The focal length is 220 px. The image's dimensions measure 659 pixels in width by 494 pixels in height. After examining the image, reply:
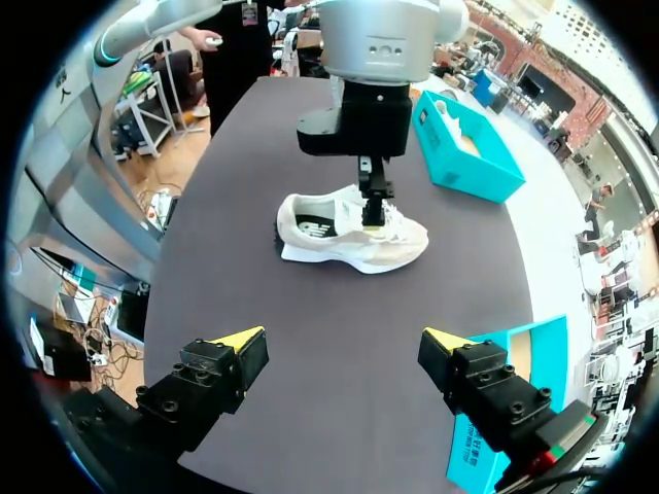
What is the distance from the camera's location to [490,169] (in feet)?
1.498

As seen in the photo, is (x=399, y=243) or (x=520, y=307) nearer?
(x=399, y=243)

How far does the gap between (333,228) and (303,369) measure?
252mm

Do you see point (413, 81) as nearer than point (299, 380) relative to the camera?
Yes

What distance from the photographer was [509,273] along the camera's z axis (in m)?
0.486

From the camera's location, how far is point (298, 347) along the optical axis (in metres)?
0.335

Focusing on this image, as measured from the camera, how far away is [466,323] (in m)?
0.404

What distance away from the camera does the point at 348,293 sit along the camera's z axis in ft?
1.274

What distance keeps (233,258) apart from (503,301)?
2.093ft

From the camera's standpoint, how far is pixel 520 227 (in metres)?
0.581

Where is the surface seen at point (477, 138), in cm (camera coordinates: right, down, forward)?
(55.1, -47.7, 68.5)

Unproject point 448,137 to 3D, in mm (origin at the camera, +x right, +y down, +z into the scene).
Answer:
(270, -301, 459)

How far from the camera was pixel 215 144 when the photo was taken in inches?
18.78

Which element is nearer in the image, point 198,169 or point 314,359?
point 314,359

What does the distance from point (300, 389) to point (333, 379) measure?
59mm

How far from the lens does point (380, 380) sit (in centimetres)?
33.4

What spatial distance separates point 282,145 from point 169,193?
1341 millimetres
